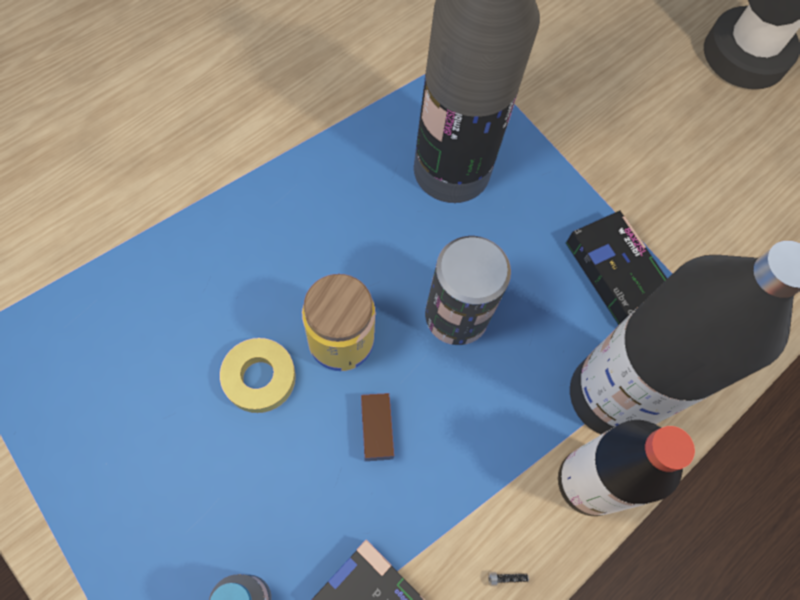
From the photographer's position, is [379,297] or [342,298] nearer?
[342,298]

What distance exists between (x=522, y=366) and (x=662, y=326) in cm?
23.1

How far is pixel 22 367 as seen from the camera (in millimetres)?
668

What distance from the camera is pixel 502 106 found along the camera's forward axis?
24.31 inches

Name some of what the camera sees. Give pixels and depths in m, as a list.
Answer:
- bolt (506, 578): 0.612 m
- block (377, 427): 0.644 m

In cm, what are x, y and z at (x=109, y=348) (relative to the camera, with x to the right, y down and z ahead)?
(-28.8, 4.8, 68.0)

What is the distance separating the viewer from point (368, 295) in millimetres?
605

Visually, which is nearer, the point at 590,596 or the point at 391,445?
the point at 391,445

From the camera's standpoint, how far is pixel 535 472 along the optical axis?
0.657 metres

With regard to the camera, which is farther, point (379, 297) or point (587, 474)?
point (379, 297)

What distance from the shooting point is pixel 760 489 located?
132.7 centimetres

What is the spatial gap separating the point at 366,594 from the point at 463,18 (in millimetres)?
478

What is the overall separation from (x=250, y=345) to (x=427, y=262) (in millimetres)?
205

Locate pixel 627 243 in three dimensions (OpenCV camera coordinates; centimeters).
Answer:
(23.9, -5.9, 72.3)

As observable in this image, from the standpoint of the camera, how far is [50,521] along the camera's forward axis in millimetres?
618

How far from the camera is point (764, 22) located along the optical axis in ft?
2.563

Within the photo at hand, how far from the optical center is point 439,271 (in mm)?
598

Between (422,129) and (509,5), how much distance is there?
0.595ft
